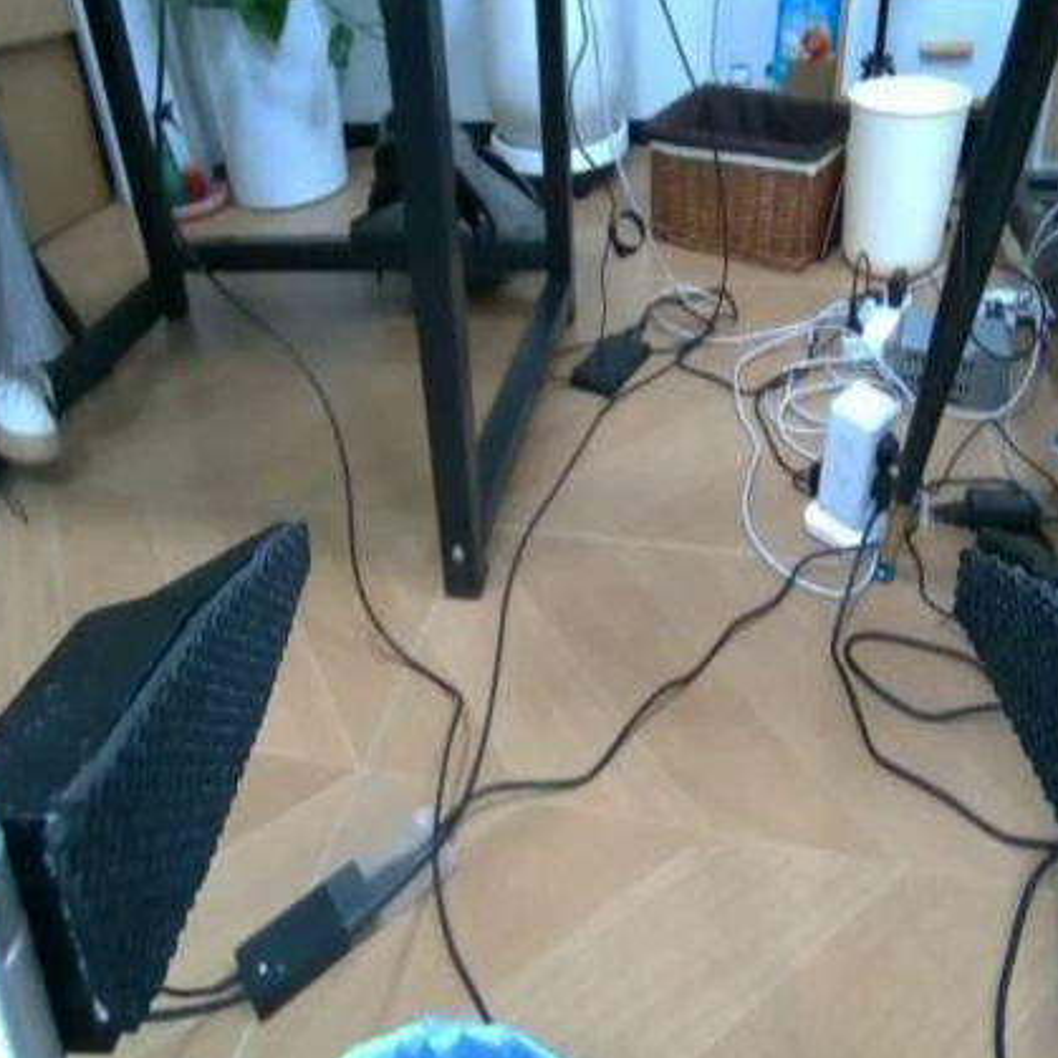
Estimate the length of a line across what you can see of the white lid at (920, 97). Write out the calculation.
Physical size ≈ 23.2 cm
Opposite edges: (849, 97), (970, 97)
Size in pixels = 970 - 849 = 121 px
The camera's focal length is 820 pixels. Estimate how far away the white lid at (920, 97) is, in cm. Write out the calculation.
Distance from the camera = focal length × physical size / size in pixels = 820 × 23.2 / 121 = 157.2 cm
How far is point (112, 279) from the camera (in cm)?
200.3
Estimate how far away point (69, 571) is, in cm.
121.5
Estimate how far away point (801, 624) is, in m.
1.05
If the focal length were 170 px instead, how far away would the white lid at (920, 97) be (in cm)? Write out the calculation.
Distance from the camera = focal length × physical size / size in pixels = 170 × 23.2 / 121 = 32.6 cm
